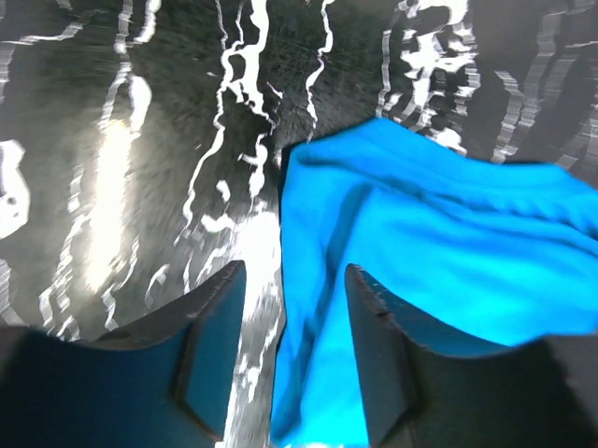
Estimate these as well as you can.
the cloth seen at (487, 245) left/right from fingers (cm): 12.1 to the right
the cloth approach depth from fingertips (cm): 6.1
